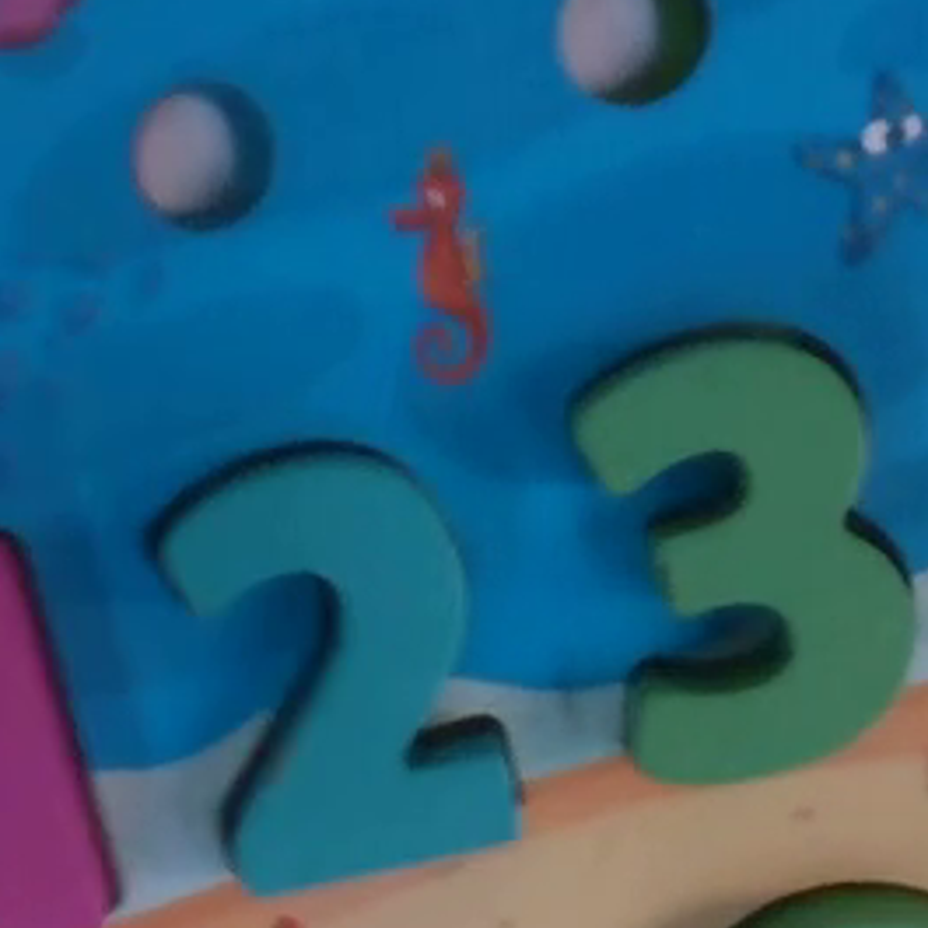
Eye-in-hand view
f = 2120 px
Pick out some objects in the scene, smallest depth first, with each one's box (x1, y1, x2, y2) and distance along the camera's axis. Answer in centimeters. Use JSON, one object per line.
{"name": "green number three", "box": [574, 336, 914, 784], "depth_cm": 18.3}
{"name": "teal number two", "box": [158, 448, 518, 893], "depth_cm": 19.0}

